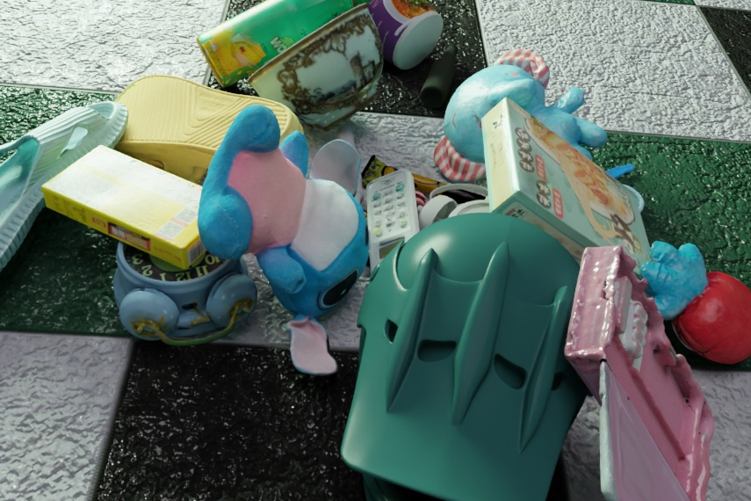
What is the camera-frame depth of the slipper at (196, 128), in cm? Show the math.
Edge pixels: (127, 87), (301, 131)
Real size parallel to the image plane ~ 18.2 cm
Apparent size = sqrt((301 - 127)**2 + (131 - 87)**2) = 179 px
Focal length ~ 810 px
Depth = focal length * real size / apparent size = 810 * 18.2 / 179 = 82.4 cm
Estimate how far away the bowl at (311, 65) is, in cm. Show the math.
Edge pixels: (259, 96), (373, 21)
Real size parallel to the image plane ~ 15.2 cm
Apparent size = sqrt((373 - 259)**2 + (96 - 21)**2) = 136 px
Depth = focal length * real size / apparent size = 810 * 15.2 / 136 = 90.5 cm
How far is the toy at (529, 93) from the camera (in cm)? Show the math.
Edge pixels: (440, 140), (607, 138)
Real size parallel to the image plane ~ 18.1 cm
Apparent size = sqrt((607 - 440)**2 + (140 - 138)**2) = 167 px
Depth = focal length * real size / apparent size = 810 * 18.1 / 167 = 87.8 cm
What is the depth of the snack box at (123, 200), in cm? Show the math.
Edge pixels: (48, 180), (205, 253)
Real size parallel to the image plane ~ 15.0 cm
Apparent size = sqrt((205 - 48)**2 + (253 - 180)**2) = 173 px
Depth = focal length * real size / apparent size = 810 * 15.0 / 173 = 70.2 cm
